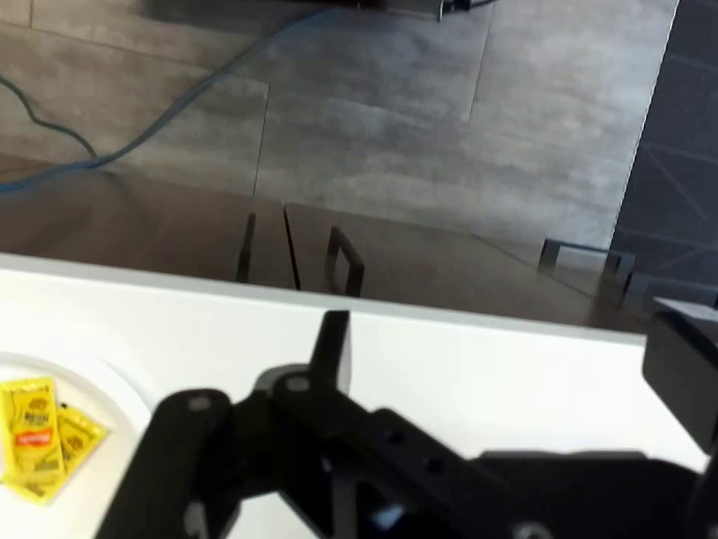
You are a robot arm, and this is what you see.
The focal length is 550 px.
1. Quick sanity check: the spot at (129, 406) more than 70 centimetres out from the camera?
no
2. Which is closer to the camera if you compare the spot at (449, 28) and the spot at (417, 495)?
spot at (417, 495)
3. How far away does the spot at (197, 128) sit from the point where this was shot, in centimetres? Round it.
124
